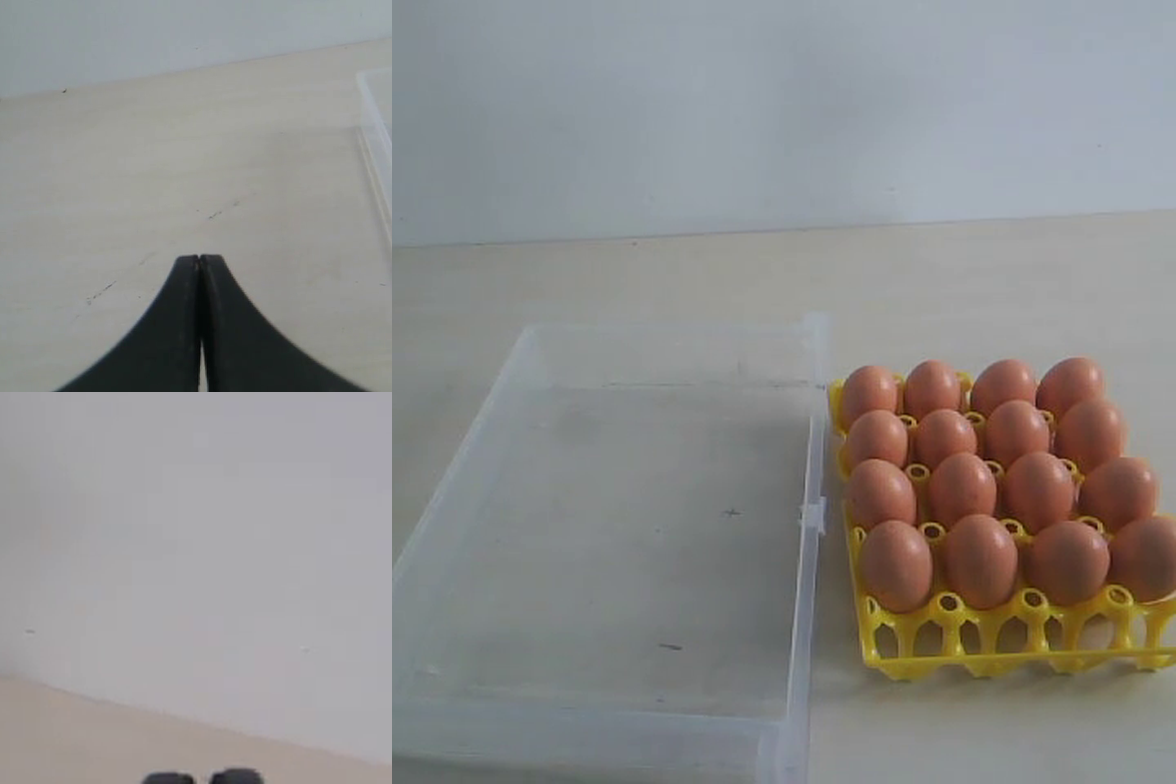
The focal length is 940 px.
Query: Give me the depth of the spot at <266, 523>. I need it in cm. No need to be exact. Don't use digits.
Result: Sixty-seven centimetres
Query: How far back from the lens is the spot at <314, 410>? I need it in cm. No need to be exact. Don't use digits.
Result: Sixty-four centimetres
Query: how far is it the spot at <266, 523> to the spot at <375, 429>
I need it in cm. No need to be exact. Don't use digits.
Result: Ten centimetres
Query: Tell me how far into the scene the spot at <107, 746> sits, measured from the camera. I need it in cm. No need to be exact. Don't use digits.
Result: Sixty-six centimetres
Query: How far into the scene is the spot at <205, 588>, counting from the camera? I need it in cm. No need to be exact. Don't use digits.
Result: Sixty-nine centimetres
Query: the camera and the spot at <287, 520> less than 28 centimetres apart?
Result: No
